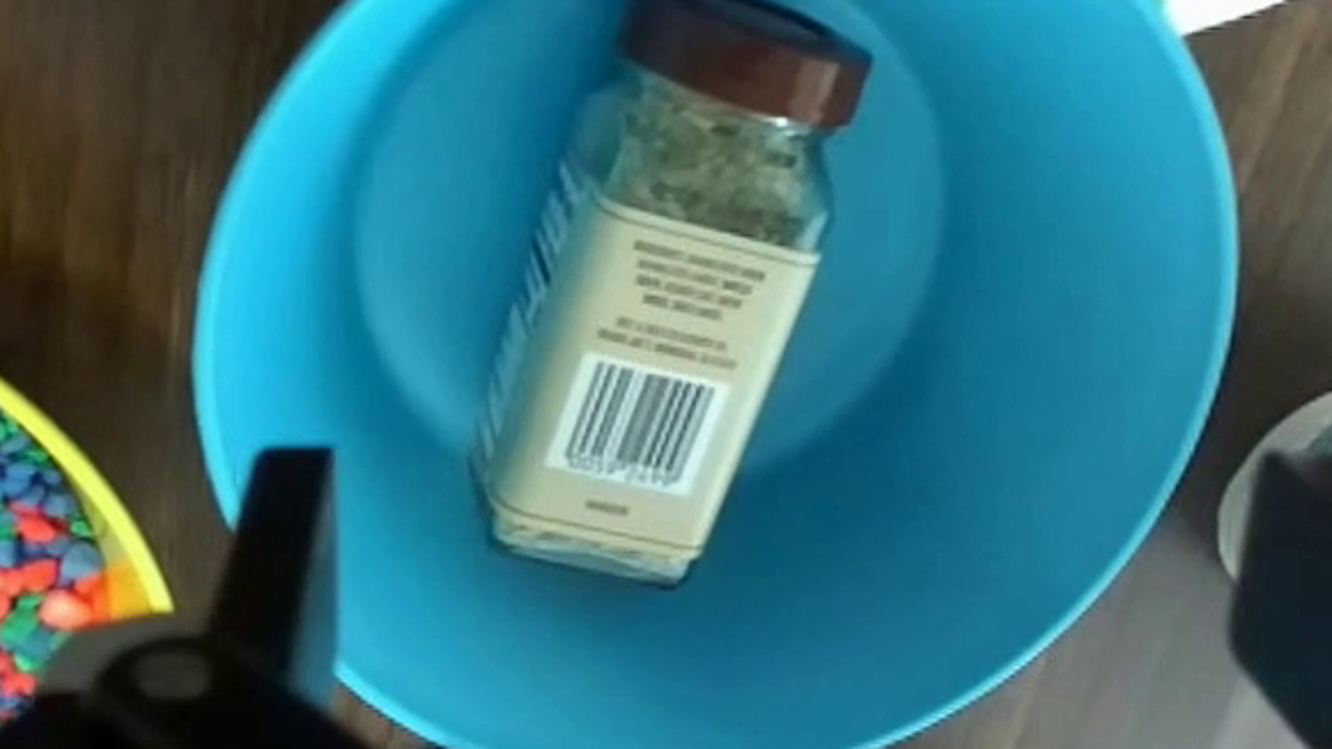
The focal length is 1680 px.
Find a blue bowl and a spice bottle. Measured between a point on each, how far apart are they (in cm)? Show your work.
Blue bowl: pixel (984, 414), depth ≈ 33.3 cm
Spice bottle: pixel (664, 343), depth ≈ 29.8 cm
Gap in the image plane ≈ 6.9 cm
Depth gap = 33.3 - 29.8 = 3.5 cm
Distance = √(gap in the image plane² + depth gap²) = √(6.9² + 3.5²) = 7.7 cm
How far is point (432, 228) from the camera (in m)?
0.332
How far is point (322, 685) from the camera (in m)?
0.136
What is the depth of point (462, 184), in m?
0.329
